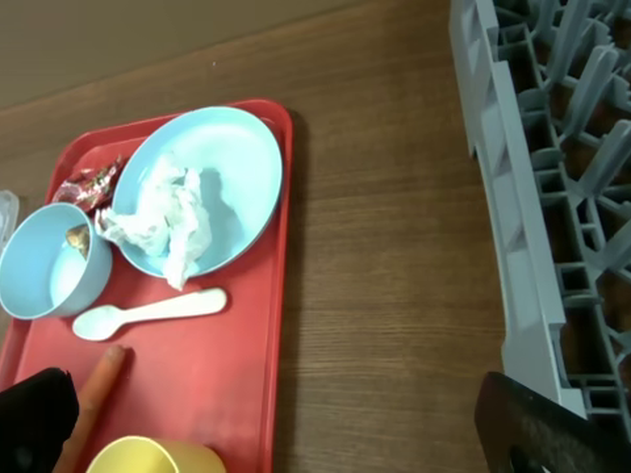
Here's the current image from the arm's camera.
Prompt: If this photo were rotated a quarter turn clockwise, which part would the candy wrapper @ (84, 189) end up in, bottom or top? Format: JSON
Response: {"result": "top"}

Prompt: Of the two sideways gaps around the spoon @ (99, 322), is the gap to the left border the larger one? Format: JSON
Response: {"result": "no"}

Prompt: If you stood in front of the camera, facing it, which way, right or left, would you turn your head to look straight at the spoon @ (99, 322)? Format: JSON
Response: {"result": "right"}

